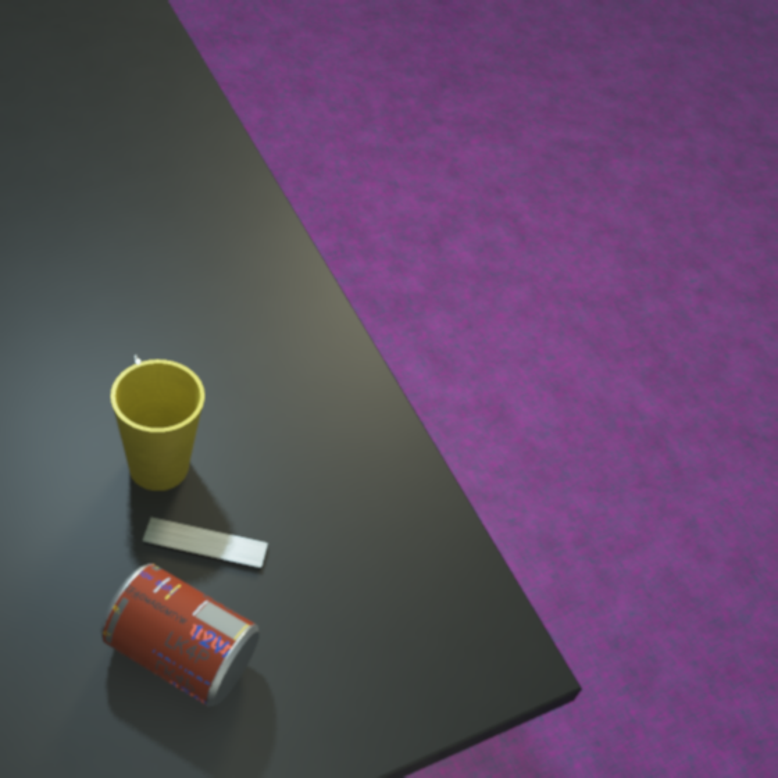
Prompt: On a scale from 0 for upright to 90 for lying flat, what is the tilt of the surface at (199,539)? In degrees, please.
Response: 90

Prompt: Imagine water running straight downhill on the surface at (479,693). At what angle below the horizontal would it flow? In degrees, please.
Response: 0

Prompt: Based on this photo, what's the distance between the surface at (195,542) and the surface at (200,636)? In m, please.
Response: 0.142

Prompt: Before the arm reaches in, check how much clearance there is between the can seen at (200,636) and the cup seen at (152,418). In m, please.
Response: 0.101

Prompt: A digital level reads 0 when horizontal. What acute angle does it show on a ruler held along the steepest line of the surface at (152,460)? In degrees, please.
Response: 84

